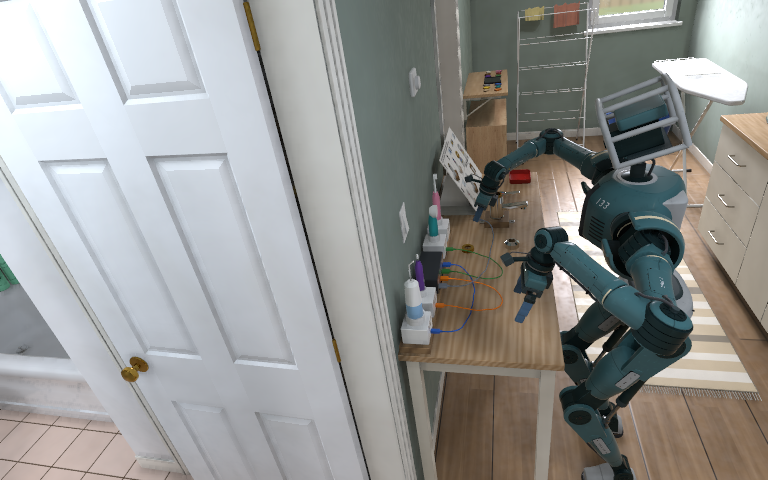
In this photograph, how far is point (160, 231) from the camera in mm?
1114

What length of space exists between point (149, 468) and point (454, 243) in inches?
69.27

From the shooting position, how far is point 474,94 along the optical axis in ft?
11.831

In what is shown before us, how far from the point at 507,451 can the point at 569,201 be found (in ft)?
7.710

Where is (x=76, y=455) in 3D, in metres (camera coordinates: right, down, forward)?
(-1.517, 1.063, 2.290)

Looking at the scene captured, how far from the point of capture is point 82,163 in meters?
1.069

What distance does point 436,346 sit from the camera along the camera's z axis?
139.8 cm

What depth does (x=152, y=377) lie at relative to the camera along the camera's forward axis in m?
1.473

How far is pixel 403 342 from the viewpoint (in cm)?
138.7

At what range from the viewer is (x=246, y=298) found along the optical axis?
1.169 metres

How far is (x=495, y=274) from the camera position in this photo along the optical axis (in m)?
1.659

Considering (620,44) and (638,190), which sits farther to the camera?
(620,44)

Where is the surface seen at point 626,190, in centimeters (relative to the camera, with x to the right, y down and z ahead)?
(65.4, -13.4, 125.2)

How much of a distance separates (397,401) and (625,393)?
31.34 inches

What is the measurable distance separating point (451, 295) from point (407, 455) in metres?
0.532

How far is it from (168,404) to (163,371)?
17.2cm

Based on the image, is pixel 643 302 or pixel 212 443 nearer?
pixel 643 302

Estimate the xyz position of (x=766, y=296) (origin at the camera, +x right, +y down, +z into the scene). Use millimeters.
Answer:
(1823, 269, 2213)

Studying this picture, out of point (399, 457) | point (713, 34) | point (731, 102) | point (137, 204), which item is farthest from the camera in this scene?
point (713, 34)

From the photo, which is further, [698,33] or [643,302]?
[698,33]

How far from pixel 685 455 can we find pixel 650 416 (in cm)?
19.7

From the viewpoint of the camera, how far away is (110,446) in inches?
90.87

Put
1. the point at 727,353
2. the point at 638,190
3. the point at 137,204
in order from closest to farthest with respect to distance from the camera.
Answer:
the point at 137,204 < the point at 638,190 < the point at 727,353
